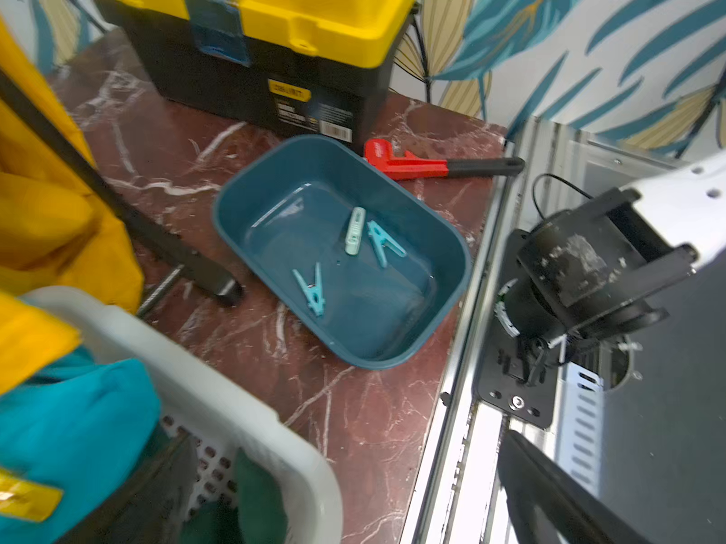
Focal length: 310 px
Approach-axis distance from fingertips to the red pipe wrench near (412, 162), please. 361 millimetres
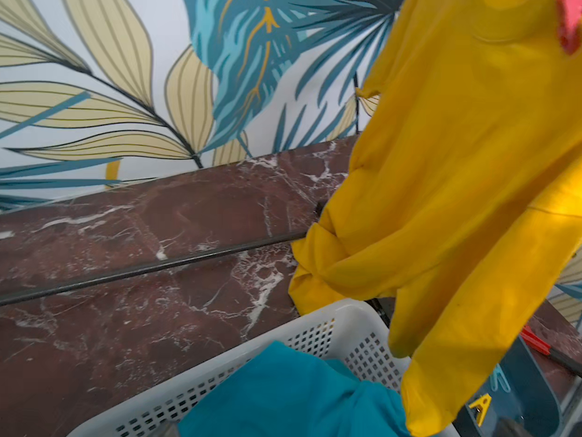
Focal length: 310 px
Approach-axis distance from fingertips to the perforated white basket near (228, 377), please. 169 millimetres
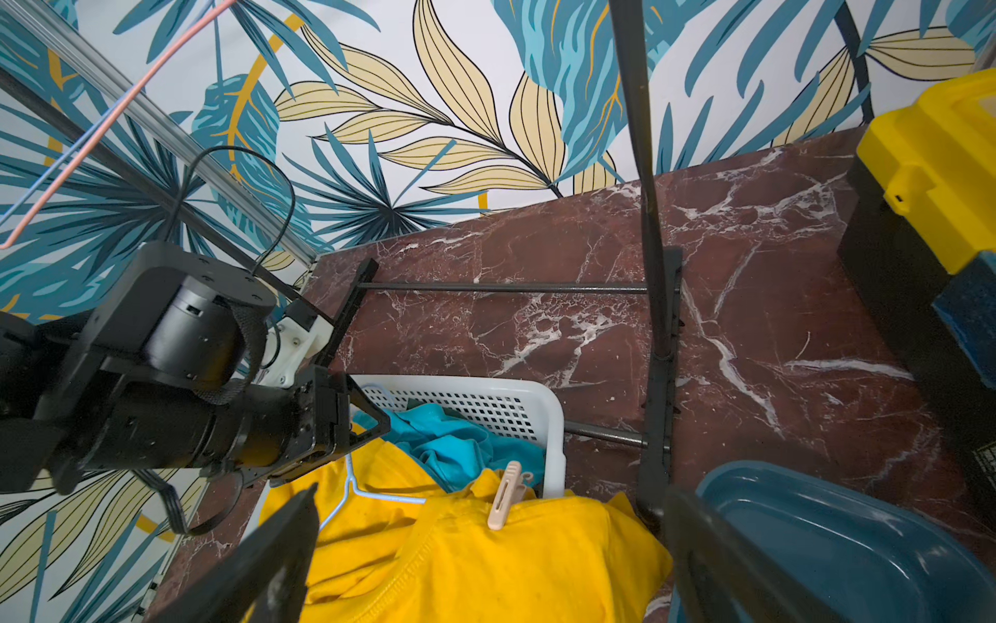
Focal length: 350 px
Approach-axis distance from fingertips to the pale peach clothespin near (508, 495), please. 130 millimetres
